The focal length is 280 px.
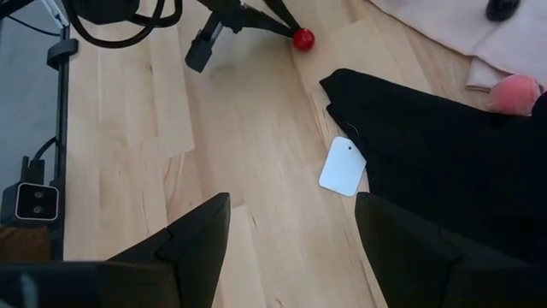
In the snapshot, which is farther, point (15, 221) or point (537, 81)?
point (15, 221)

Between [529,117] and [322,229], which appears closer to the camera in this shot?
[529,117]

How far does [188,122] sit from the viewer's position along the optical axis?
33.6cm

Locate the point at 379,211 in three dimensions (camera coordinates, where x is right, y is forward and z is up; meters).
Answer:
(0.034, 0.088, -0.017)

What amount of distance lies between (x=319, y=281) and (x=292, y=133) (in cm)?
14.4

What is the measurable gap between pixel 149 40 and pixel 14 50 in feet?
1.021

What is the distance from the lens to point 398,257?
0.258 feet

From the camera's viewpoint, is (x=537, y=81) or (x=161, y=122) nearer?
(x=537, y=81)

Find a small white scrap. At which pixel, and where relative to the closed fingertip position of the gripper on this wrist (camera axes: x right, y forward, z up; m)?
[343, 167], offset (0.058, 0.155, 0.009)

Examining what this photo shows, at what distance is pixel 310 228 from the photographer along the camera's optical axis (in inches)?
10.22

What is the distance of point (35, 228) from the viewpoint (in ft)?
1.179

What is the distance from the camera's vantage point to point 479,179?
0.735 ft

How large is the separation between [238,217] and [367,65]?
20.6 cm

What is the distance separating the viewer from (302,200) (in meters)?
0.269

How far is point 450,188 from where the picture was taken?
0.231m

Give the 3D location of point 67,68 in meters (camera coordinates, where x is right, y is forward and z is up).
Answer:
(-0.325, 0.440, 0.141)

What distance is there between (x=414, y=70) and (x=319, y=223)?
175 millimetres

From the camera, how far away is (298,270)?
25.2cm
